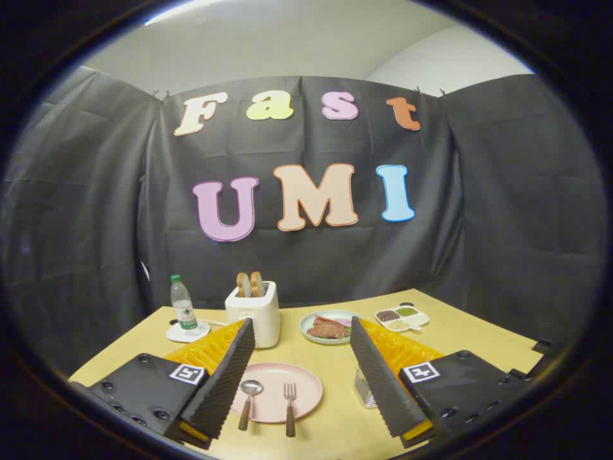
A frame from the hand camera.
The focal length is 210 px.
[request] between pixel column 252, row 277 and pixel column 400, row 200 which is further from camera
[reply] pixel column 400, row 200
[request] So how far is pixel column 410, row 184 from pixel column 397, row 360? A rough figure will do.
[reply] 0.99 metres
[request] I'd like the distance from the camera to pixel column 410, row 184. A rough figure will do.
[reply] 0.90 metres
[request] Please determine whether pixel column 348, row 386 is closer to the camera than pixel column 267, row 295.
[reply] yes
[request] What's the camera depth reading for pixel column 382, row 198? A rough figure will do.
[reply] 0.90 metres
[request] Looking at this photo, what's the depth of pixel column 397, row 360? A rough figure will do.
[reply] 0.08 metres
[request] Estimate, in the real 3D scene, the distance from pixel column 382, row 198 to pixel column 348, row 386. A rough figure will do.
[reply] 0.84 metres
